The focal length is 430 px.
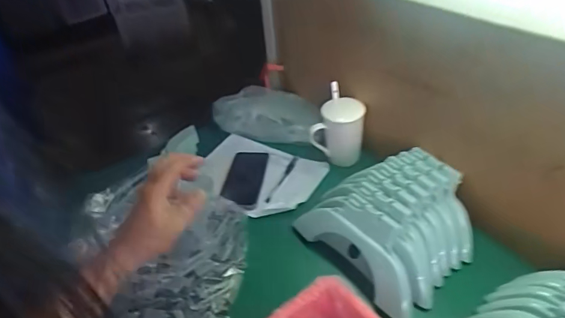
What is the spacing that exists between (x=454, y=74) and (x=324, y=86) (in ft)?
2.183

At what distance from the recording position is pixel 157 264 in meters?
0.647

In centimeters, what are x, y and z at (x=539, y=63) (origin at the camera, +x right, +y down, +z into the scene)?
(30.1, -11.2, 49.4)

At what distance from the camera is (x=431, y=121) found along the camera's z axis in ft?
2.398

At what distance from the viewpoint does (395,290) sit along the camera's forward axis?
62.4 centimetres

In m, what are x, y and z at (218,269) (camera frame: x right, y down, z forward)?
(-0.101, 0.176, 0.674)

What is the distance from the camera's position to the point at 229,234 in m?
0.708

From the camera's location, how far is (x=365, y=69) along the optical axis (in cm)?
106.1

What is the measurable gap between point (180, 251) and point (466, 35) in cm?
52.1

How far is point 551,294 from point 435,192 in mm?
208

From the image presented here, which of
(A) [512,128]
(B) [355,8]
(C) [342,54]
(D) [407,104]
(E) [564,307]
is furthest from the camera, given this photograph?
(C) [342,54]

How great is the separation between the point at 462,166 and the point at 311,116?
1.172 feet

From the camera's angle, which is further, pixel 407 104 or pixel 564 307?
pixel 407 104

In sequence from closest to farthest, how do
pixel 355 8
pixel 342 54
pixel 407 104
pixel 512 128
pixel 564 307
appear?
pixel 564 307, pixel 512 128, pixel 407 104, pixel 355 8, pixel 342 54

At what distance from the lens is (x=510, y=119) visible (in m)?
0.593

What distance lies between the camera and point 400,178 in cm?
69.8

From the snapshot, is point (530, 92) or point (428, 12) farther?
point (428, 12)

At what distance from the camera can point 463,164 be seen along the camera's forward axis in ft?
2.347

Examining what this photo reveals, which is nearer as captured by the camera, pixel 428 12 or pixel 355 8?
pixel 428 12

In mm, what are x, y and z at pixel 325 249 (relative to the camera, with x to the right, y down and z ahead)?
(73, 154, 722)

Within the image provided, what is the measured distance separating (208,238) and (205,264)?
0.044 meters

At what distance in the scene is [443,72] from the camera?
0.657m

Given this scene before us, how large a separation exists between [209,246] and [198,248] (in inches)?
0.93
